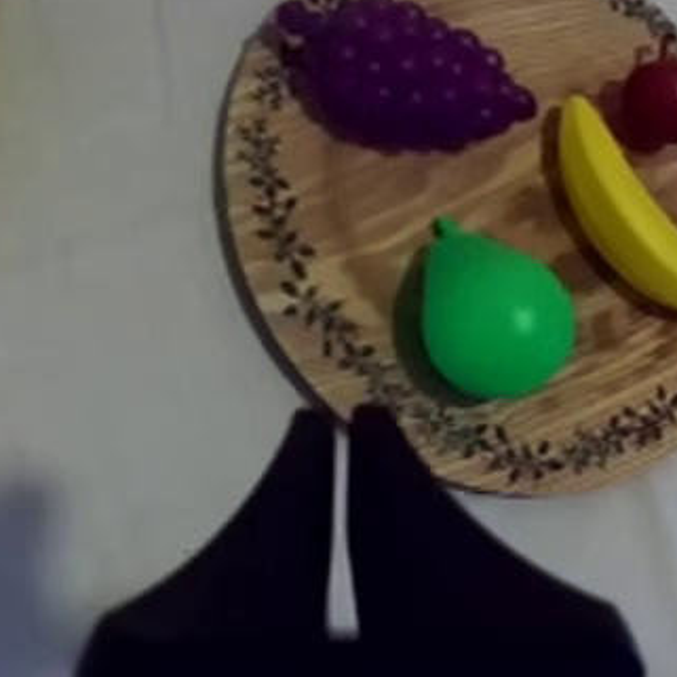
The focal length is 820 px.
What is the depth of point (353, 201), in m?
0.428
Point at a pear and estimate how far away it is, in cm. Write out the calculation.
Pixel: (498, 313)
Opposite edges: (424, 291), (569, 355)
Span in the image = sqrt((569 - 424)^2 + (355 - 291)^2) = 158 px
Physical span: about 7.6 cm
Depth = focal length * physical span / span in the image = 820 * 7.6 / 158 = 39.4 cm
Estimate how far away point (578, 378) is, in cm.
42.3
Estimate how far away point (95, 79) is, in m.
0.415
